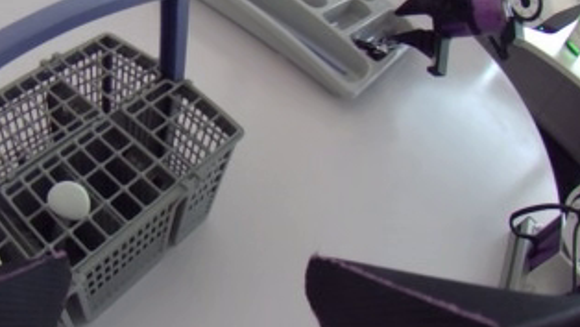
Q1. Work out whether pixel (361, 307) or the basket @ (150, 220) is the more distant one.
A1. the basket @ (150, 220)

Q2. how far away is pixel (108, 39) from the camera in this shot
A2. 30.5 centimetres

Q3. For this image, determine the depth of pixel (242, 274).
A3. 35.3 centimetres

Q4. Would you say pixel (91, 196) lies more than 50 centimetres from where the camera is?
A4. no

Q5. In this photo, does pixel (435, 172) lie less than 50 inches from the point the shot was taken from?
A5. yes

